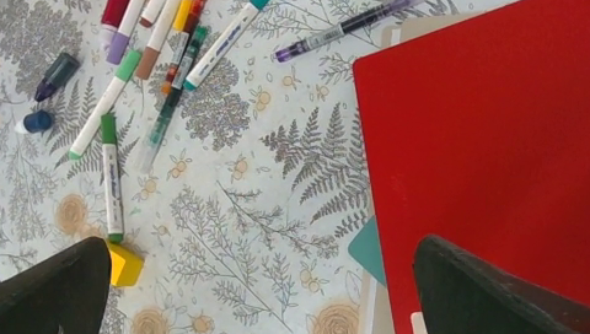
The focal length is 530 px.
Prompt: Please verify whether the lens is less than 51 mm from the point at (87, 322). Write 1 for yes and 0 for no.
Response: 0

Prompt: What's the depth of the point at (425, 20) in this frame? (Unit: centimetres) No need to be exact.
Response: 40 cm.

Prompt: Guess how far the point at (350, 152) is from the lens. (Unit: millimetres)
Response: 406 mm.

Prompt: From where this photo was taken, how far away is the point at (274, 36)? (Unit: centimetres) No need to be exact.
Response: 45 cm.

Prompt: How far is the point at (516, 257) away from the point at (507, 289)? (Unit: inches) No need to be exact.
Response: 9 in.

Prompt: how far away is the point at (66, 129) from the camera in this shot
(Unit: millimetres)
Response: 531 mm.

